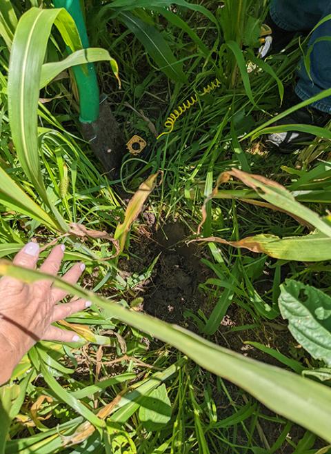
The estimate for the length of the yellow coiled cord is 0.209 metres.
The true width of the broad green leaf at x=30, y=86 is 0.053 metres.
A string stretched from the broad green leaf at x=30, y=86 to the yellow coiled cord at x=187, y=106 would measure 0.474 metres.
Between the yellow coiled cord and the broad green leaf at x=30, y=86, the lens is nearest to the broad green leaf.
